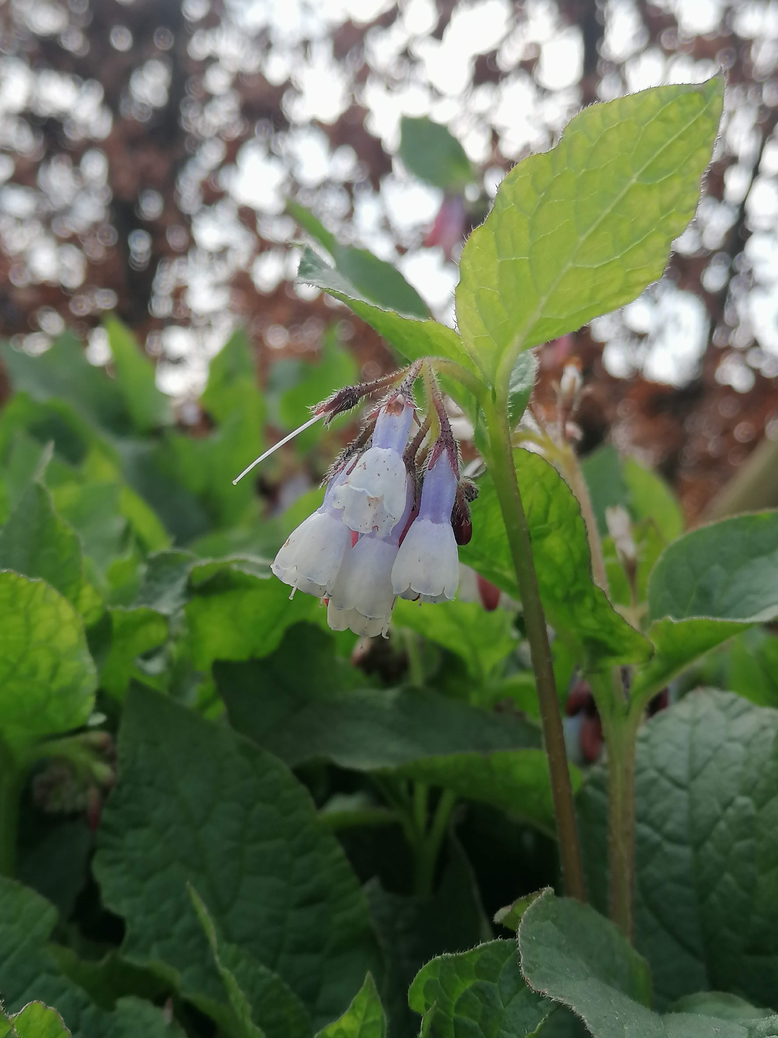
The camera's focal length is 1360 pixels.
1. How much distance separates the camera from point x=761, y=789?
~6.4 in
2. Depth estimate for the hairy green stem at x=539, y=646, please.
~5.8 in
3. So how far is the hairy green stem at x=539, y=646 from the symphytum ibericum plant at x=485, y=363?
~1.2 in
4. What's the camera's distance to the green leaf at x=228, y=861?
~6.5 in
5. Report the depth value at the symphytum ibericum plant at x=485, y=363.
~5.6 in
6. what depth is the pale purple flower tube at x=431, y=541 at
~5.5 in
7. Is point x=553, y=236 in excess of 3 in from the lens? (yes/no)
yes
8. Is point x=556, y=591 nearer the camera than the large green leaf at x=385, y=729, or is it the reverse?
point x=556, y=591
